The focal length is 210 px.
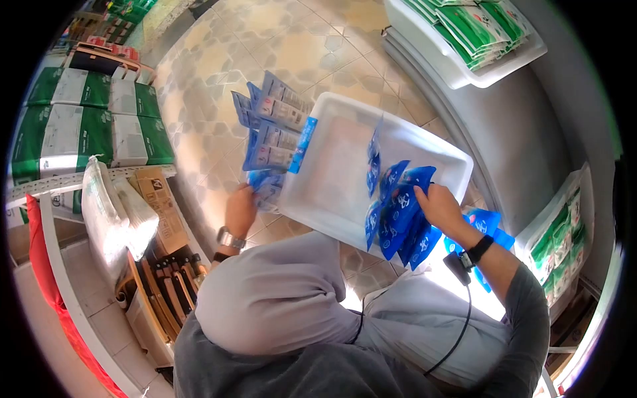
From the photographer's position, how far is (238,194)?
40.8cm

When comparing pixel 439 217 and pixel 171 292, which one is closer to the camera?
pixel 439 217

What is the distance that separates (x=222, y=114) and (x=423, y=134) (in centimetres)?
66.7

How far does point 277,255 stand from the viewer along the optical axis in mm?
295

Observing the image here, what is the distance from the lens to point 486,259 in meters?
0.242

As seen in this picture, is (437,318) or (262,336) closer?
(262,336)

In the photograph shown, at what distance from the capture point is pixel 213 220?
751 millimetres

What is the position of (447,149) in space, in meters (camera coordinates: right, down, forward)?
(0.333, -0.143, 0.427)

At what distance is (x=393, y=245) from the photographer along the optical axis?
1.394 ft

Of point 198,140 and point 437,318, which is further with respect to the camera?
point 198,140

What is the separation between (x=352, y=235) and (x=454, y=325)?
33.5cm

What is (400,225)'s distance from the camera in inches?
16.38

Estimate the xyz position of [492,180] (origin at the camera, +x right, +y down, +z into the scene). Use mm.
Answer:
(439, -62, 363)

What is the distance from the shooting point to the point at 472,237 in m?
0.280

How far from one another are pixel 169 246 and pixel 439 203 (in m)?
0.736

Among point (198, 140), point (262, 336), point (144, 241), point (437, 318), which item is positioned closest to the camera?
point (262, 336)

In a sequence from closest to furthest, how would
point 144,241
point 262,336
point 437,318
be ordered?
point 262,336
point 437,318
point 144,241

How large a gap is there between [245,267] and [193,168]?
679 millimetres

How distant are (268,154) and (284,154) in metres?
0.054

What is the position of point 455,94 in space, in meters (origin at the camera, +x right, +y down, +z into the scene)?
(0.331, -0.266, 0.349)

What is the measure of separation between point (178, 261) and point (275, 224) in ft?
1.207

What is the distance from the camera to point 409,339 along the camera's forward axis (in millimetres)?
297

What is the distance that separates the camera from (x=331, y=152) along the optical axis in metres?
0.578
